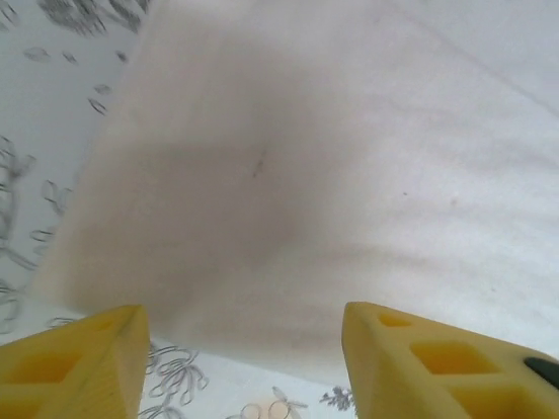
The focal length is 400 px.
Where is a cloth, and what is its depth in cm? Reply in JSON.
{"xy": [303, 156], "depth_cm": 12.5}
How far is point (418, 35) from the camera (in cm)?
13.1
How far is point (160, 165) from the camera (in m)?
0.12
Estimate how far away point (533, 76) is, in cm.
13.9
